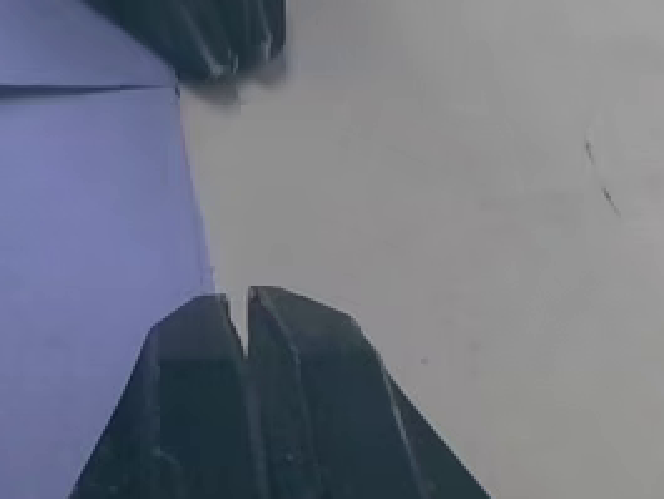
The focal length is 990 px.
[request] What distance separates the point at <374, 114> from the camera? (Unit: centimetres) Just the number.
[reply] 12.2
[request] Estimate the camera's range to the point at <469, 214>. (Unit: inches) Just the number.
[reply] 4.7
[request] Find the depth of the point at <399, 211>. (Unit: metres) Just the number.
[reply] 0.117
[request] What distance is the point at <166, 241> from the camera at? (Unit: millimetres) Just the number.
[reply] 109
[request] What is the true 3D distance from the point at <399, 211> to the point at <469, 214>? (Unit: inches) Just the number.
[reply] 0.3
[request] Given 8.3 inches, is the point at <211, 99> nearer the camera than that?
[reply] yes
